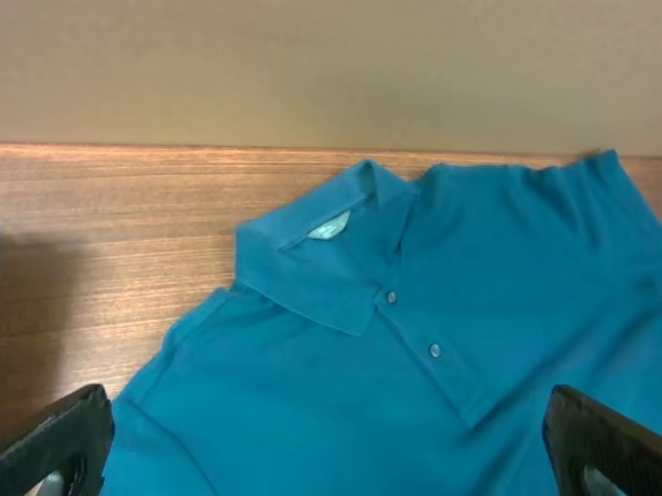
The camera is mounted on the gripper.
The actual distance between the spot at (619, 276) and the spot at (453, 418) is close to 26 cm.
In this photo, of the spot at (24, 298) and the spot at (273, 120), the one closer to the camera is the spot at (24, 298).
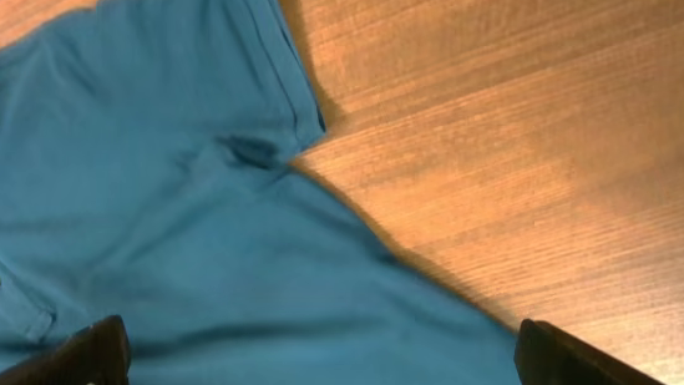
The actual distance between the spot at (193, 211) and the spot at (662, 297) is close to 34 cm.
In this photo, of the spot at (394, 65) and the spot at (49, 219), the one closer to the camera is the spot at (394, 65).
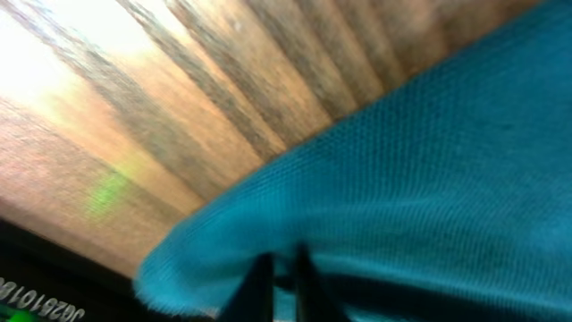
The actual distance between the spot at (93, 295) and the spot at (90, 164) is close to 9 cm.
In this photo, of the spot at (256, 71) and the spot at (93, 295), the one closer to the camera is the spot at (256, 71).
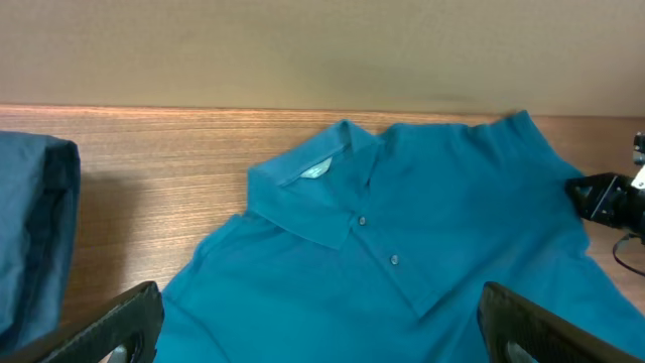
The actual distance between the spot at (57, 298) and the spot at (537, 87) is close to 63 cm.
